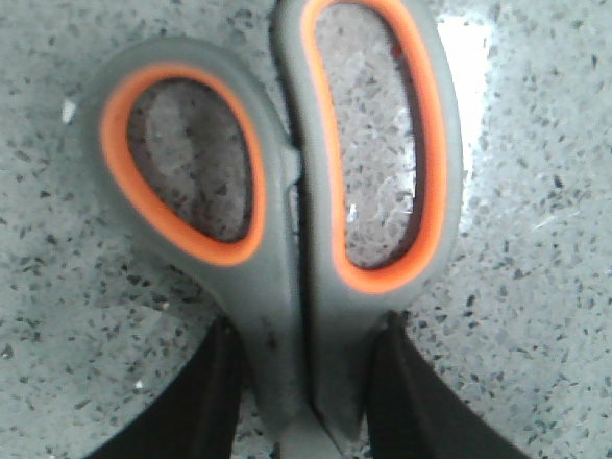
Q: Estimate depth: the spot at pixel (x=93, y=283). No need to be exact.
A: 0.13 meters.
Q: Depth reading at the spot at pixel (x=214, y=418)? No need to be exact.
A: 0.08 meters.
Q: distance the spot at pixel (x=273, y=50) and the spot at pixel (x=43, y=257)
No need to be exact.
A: 0.07 meters.
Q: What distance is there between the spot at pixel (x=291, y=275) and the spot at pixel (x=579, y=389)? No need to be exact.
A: 0.08 meters.
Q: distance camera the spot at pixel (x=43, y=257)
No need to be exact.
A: 0.12 meters.
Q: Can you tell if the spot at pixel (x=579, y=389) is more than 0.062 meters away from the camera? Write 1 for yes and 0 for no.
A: 1
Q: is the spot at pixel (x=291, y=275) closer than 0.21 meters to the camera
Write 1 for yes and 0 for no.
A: 1
